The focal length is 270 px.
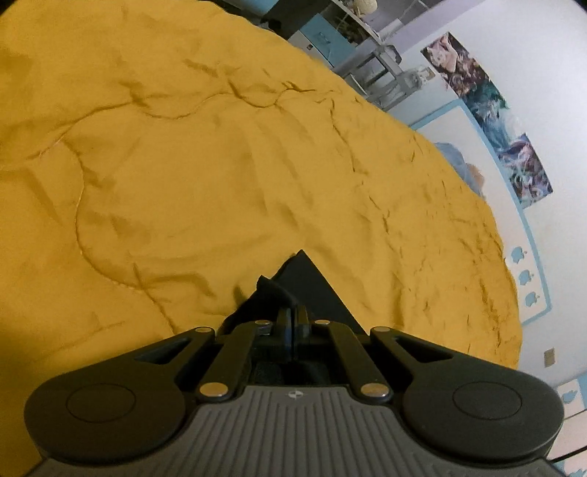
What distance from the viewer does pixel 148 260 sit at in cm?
15.0

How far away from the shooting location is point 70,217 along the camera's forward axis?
12.2cm

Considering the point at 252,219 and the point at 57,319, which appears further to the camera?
the point at 252,219

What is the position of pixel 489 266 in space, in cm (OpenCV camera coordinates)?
(92.0, 9.7, 107.6)

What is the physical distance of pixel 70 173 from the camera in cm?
12.6

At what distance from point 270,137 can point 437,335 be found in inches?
16.78

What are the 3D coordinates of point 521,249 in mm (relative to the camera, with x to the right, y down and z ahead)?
(1452, 24, 1349)

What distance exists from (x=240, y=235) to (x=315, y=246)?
8.8cm

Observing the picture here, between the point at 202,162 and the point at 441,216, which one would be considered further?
the point at 441,216

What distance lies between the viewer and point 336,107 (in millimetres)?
431

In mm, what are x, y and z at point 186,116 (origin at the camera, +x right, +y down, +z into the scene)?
(-91, -110, 210)

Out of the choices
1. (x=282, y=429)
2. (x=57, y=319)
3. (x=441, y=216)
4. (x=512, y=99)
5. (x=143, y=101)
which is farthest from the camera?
(x=512, y=99)

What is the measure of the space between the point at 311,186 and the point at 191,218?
0.161m

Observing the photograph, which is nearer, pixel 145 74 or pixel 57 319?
pixel 57 319

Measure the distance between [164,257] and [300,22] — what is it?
1.944 metres

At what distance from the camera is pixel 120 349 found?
119mm

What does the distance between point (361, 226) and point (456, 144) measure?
61.71 inches

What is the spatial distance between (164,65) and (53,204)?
0.157 m

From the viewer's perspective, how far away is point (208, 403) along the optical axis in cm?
5.7

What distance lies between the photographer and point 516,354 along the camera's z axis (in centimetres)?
103.1

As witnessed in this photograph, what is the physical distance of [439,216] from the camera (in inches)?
32.47

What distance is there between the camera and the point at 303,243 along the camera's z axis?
0.260m

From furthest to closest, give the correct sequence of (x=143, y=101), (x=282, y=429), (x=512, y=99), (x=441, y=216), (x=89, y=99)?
(x=512, y=99) → (x=441, y=216) → (x=143, y=101) → (x=89, y=99) → (x=282, y=429)
